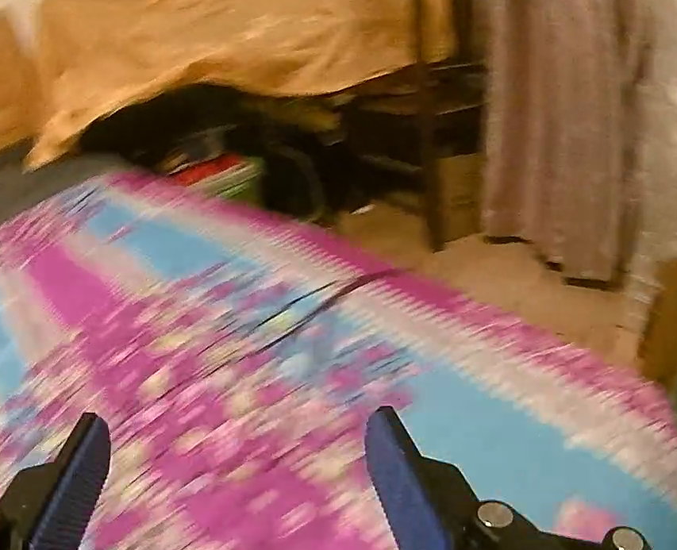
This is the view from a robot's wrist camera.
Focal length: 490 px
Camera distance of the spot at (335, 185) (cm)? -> 164.8 centimetres.
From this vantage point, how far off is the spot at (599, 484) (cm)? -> 22.5 centimetres.
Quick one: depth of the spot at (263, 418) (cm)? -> 30.7 centimetres.
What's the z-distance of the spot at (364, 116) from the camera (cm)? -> 145.3 centimetres.
